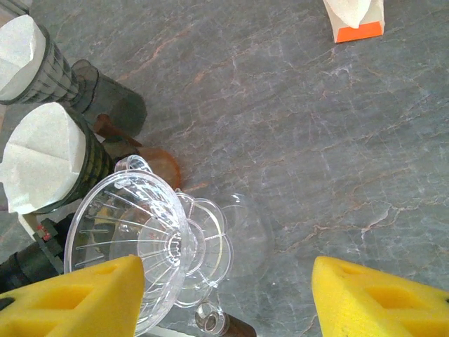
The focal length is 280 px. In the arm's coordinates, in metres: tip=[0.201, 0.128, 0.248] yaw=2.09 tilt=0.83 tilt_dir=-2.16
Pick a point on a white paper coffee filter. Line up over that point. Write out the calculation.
White paper coffee filter: pixel (22, 40)
Spot straight below the gripper: (323, 248)
Gap right in the picture ≈ -0.272 m
Gap up in the picture ≈ 0.225 m
Picture right, in the arm's axes = (cos(yaw), sin(yaw)) = (cos(2.09), sin(2.09)) = (-0.496, 0.868)
Picture up, in the arm's axes = (-sin(yaw), cos(yaw)) = (-0.868, -0.496)
Move = gap right × picture right + gap up × picture up = -0.272 × (-0.496, 0.868) + 0.225 × (-0.868, -0.496) = (-0.060, -0.348) m
New position = tip + move = (0.201, 0.128) + (-0.060, -0.348) = (0.141, -0.220) m
Distance to move = √((-0.060)² + (-0.348)²) = 0.353 m
Lined up to begin with (within 0.02 m)? 0.353 ≥ 0.02, so no
